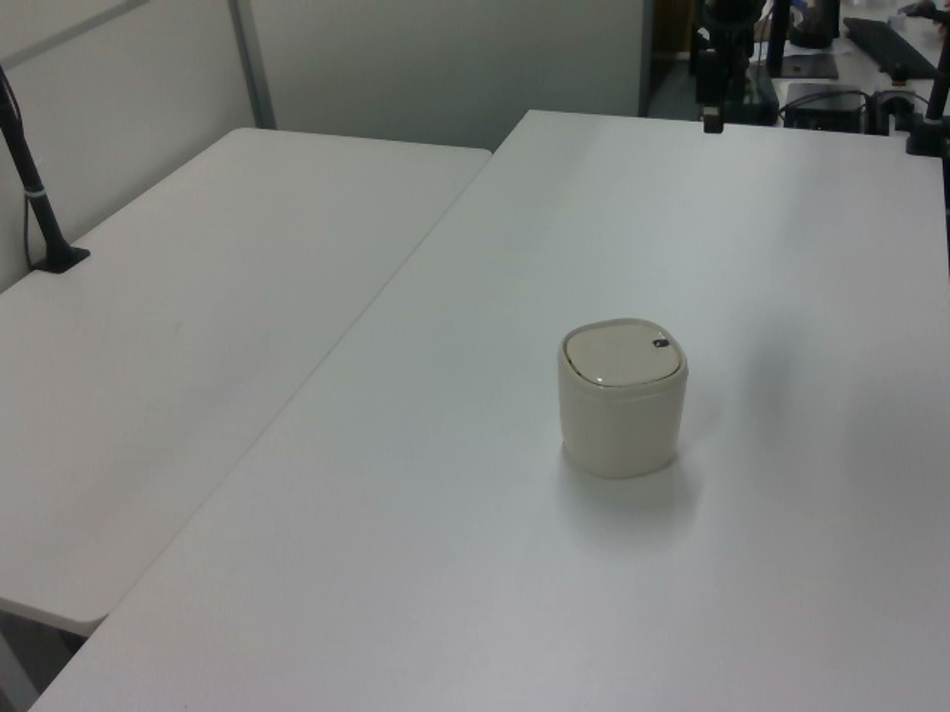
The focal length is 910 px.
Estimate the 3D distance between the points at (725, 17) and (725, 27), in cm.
1.1
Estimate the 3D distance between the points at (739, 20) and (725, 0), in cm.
2.8
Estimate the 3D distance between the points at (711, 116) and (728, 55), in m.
0.067
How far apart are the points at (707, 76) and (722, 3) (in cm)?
7.6
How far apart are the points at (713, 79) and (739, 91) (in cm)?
13.0
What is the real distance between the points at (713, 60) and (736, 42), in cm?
7.1
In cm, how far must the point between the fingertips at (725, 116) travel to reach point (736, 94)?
4.5
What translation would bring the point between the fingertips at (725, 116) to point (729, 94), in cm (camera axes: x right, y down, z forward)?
1.3, -3.4, 2.7
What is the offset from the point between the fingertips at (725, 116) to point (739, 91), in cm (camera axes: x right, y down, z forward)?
2.3, -3.6, 1.8
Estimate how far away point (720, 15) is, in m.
0.982
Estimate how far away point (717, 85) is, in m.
0.995
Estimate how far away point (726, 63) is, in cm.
101.6
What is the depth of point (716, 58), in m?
0.981
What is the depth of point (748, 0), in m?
0.973
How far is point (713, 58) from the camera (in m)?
0.984
